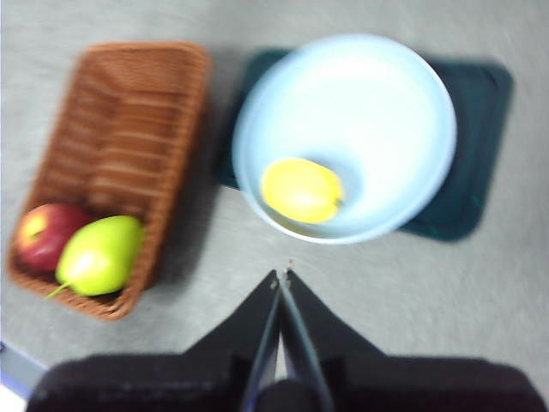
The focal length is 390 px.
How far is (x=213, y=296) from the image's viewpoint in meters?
0.394

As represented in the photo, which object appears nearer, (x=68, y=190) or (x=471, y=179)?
(x=471, y=179)

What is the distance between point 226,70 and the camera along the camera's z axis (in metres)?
0.461

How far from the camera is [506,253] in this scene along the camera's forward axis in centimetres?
30.7

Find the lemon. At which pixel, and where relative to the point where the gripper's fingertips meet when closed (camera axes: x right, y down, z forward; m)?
[303, 190], offset (0.017, -0.041, 0.196)

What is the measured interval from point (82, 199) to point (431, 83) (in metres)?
0.407

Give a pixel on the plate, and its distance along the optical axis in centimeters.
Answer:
(377, 104), 36.7 centimeters

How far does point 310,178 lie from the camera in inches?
12.54

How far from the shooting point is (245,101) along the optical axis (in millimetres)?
433

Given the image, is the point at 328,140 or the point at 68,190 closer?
the point at 328,140

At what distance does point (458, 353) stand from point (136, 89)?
0.453 meters

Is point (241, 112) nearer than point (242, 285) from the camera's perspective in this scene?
No

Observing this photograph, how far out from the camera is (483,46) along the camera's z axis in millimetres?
353

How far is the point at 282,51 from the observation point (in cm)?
43.0

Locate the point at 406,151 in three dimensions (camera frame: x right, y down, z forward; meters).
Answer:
(0.112, -0.048, 0.346)

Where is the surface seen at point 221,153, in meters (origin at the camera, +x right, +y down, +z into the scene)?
(-0.066, -0.057, 0.428)

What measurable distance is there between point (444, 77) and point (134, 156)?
34.8 centimetres

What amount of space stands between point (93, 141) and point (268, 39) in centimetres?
24.4

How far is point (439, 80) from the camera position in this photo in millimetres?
325
